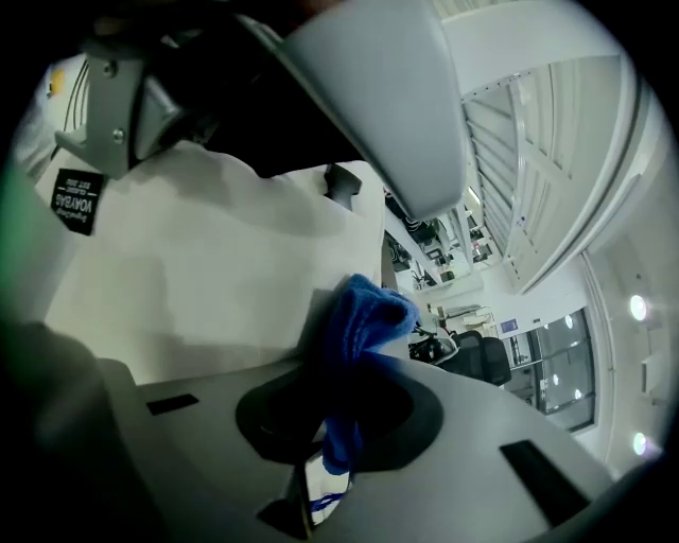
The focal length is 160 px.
Relative to the camera, the blue cloth located at column 361, row 317 sits at a depth of 3.7 inches.
From the viewpoint of this photo, pixel column 445, row 347 is 33.0 inches away.
The estimated depth of pixel column 457, row 290 from the camera is 162.7 inches.
The estimated depth of pixel column 427, row 345 from the camera is 33.2 inches.
